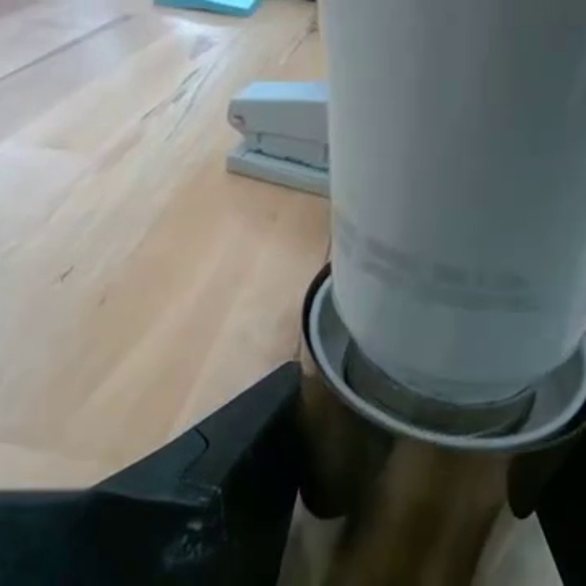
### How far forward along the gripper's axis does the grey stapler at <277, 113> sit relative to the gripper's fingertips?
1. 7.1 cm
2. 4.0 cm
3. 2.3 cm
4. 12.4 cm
4

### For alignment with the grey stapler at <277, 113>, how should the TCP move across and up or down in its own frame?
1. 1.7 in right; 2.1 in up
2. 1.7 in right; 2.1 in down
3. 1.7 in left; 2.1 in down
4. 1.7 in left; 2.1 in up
4

